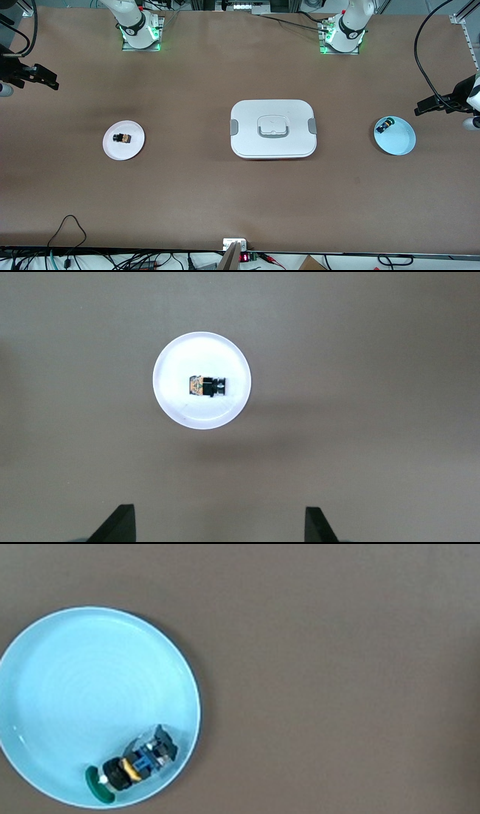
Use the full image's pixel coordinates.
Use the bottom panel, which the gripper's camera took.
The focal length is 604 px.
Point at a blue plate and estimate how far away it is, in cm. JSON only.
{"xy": [64, 693], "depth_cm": 54.7}
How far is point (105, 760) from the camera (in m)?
0.558
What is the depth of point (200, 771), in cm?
56.2
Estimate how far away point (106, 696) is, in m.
0.548
